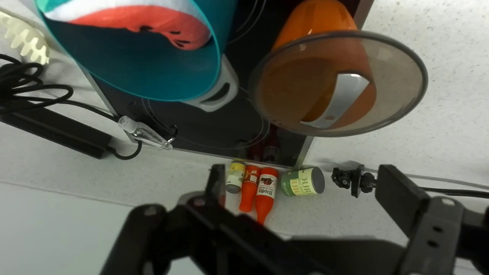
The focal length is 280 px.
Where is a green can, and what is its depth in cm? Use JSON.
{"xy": [303, 181], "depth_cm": 43.8}
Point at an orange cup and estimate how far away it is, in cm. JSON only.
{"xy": [319, 21], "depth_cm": 17.2}
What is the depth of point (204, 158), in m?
0.508
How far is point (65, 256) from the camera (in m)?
0.457
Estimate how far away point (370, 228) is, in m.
0.460
